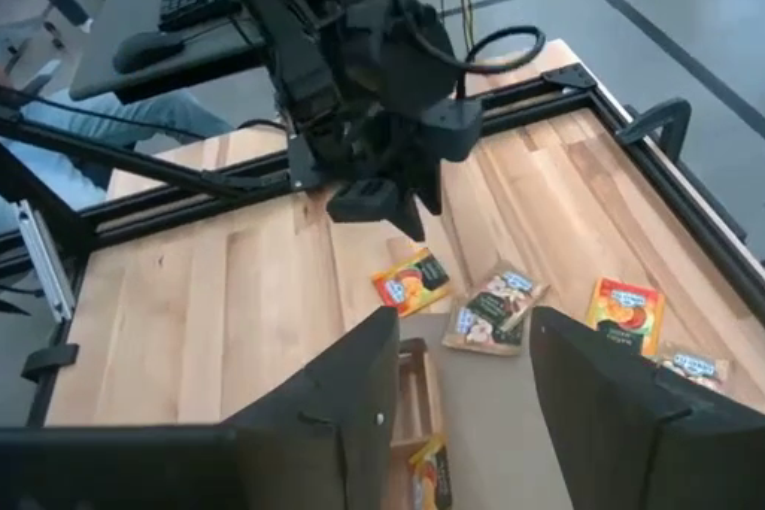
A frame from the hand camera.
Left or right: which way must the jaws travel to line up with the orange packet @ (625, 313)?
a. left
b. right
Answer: b
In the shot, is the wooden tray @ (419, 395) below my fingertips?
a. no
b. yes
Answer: b
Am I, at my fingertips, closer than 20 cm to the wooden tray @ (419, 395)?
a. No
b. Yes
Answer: a
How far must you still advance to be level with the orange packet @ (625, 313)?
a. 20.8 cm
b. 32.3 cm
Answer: b
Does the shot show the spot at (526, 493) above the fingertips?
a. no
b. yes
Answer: a
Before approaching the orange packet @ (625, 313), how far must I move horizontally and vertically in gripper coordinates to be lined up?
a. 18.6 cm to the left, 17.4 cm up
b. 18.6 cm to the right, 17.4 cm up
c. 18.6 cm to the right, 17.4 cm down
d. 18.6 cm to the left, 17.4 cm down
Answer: c
